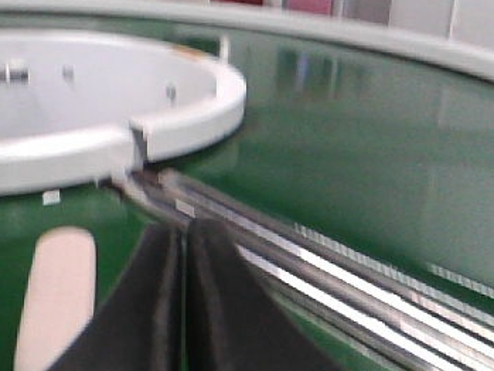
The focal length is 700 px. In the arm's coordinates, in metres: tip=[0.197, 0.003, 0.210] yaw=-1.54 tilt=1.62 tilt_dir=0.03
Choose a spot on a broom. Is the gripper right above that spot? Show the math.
Broom: at (54, 306)
Spot straight below the gripper: below the picture
Offset right in the picture ≈ -0.052 m
Offset up in the picture ≈ 0.215 m
Picture right, in the arm's axes = (cos(yaw), sin(yaw)) = (cos(-1.54), sin(-1.54)) = (0.031, -1.000)
Picture up, in the arm's axes = (-sin(yaw), cos(yaw)) = (1.000, 0.031)
Move = offset right * picture right + offset up * picture up = -0.052 * (0.031, -1.000) + 0.215 * (1.000, 0.031) = (0.213, 0.059) m
New position = tip + move = (0.197, 0.003) + (0.213, 0.059) = (0.410, 0.062) m
Length of the move = sqrt(0.213^2 + 0.059^2) = 0.221 m
Lined up (within 0.02 m)? 0.221 >= 0.02, so no
